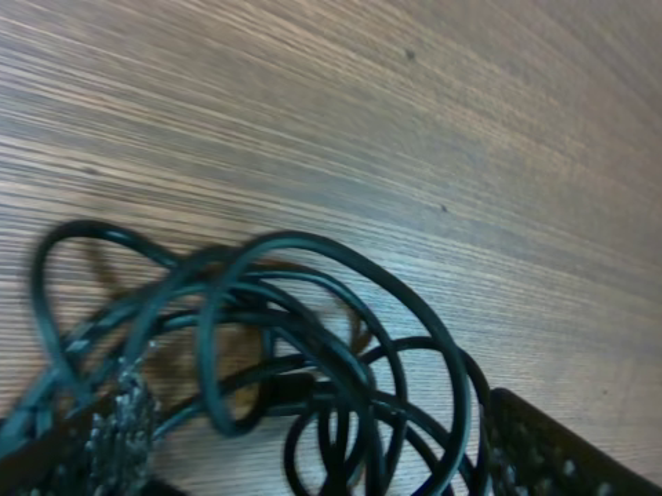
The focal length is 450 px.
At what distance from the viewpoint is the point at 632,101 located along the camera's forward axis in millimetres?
299

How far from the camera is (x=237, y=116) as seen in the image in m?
0.165

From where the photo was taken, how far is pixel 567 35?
10.08 inches

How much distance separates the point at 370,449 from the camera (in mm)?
154

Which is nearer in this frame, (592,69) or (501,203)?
(501,203)

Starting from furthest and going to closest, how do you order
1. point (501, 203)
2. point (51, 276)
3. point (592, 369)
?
1. point (592, 369)
2. point (501, 203)
3. point (51, 276)

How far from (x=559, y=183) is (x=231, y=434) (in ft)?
0.752

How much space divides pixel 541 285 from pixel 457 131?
115 millimetres

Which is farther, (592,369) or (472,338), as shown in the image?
(592,369)

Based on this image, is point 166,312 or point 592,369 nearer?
point 166,312

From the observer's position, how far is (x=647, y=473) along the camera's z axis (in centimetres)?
38.0

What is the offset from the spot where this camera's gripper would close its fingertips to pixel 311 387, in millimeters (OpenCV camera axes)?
(-6, 22, 84)

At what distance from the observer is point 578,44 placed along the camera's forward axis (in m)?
0.262

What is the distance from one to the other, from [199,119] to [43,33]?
0.167 feet

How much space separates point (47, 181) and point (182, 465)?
11.3 cm

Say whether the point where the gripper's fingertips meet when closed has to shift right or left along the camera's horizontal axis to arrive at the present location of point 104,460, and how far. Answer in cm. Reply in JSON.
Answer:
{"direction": "left", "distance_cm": 3.6}

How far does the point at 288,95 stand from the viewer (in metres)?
0.174

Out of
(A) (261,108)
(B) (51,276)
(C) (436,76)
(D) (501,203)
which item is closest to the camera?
(B) (51,276)

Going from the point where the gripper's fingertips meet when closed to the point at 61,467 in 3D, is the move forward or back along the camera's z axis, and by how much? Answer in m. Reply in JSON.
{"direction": "back", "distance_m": 0.032}

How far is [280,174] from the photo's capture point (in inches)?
6.94

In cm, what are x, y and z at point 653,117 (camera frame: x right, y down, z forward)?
(22.6, -9.1, 31.4)

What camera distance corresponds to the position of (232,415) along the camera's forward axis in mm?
172

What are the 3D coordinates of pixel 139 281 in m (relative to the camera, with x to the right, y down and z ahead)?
(-0.066, 0.012, 0.154)

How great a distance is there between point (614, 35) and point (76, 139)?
30.9cm

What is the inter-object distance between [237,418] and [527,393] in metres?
0.191

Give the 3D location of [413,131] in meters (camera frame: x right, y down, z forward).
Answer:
(0.038, -0.054, 0.208)

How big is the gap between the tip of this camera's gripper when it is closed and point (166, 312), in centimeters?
8.2
